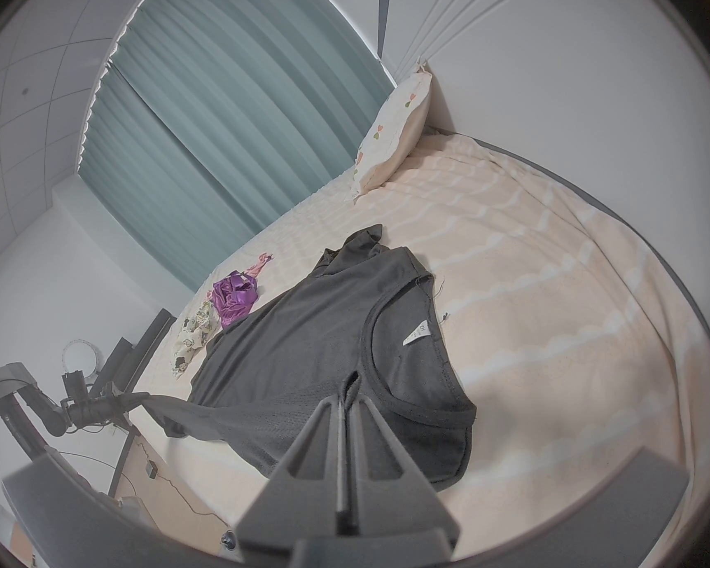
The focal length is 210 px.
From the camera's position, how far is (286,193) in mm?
1623

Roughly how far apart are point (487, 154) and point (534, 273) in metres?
0.296

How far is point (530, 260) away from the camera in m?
0.196

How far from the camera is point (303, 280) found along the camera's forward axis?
17.04 inches

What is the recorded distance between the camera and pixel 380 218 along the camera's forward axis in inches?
18.04

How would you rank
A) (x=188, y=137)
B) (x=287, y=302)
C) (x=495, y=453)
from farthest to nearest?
(x=188, y=137) > (x=287, y=302) > (x=495, y=453)

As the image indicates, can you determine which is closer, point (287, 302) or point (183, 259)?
point (287, 302)

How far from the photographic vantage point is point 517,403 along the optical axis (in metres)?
0.122

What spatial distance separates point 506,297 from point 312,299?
0.969 feet

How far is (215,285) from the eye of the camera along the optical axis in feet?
2.377

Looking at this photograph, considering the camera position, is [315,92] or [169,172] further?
[169,172]

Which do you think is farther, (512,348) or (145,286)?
(145,286)

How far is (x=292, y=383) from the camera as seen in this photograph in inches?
10.35

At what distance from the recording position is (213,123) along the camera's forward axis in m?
1.205

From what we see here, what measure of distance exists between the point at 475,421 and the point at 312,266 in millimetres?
425

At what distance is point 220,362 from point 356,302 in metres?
0.356

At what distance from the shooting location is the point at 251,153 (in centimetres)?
139.0

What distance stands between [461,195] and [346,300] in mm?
279

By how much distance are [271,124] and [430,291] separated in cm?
168.1

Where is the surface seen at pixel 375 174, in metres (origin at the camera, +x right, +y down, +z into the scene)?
(0.062, -0.315, 0.576)

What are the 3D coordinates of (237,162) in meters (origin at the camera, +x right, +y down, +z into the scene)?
(-0.931, -0.986, 1.438)

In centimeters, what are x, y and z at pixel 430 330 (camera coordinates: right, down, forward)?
(7.8, 4.7, 21.0)

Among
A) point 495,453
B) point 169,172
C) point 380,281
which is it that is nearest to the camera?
point 495,453
